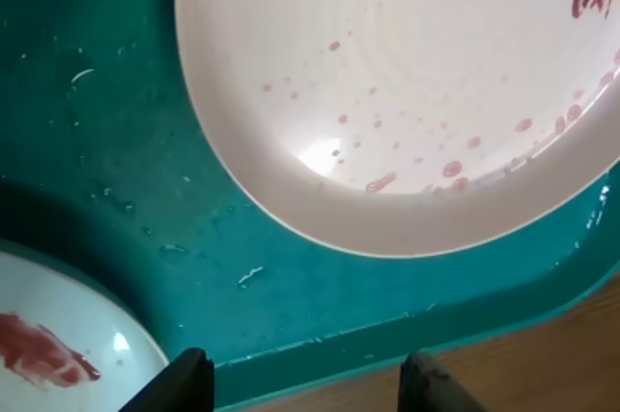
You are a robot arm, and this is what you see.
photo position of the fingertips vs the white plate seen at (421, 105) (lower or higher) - lower
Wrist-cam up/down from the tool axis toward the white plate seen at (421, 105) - up
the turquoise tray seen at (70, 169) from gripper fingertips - 10.9 cm
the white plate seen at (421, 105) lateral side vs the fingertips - right
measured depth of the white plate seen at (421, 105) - 18.5 cm
